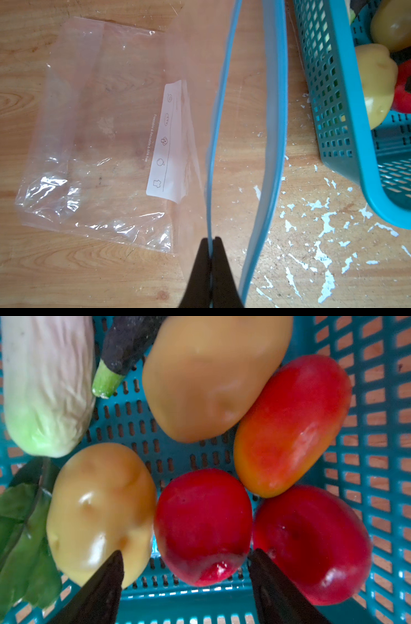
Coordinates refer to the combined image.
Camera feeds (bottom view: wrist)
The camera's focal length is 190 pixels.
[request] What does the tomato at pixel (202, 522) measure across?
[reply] 2.1 in.
